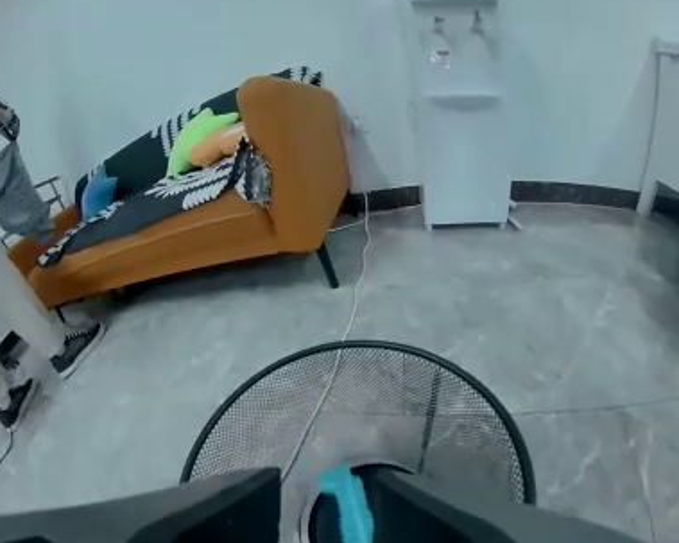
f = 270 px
How far is the bin at <479, 400> from me, looking through this camera (mm)? A rough figure will do. Answer in a sentence.
Answer: Its depth is about 157 mm.
distance camera the spot at <498, 146>
Give it in mm. A rough figure will do. Answer in a sentence.
Answer: The depth is 786 mm.
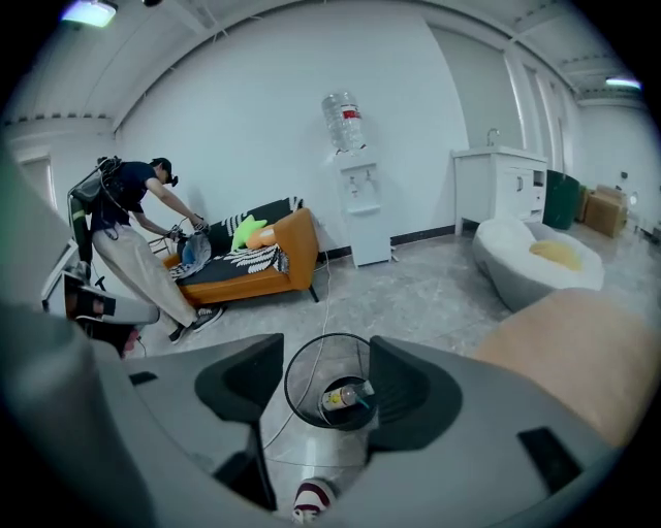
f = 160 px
How far is the plastic bottle at <343, 395> from me, looking through this camera (mm)? A rough figure will do. Answer in a sentence.
Answer: Its depth is about 371 mm.
distance camera the spot at <331, 225>
Give it in mm. A rough figure will do. Answer in a sentence.
Answer: The depth is 1349 mm.
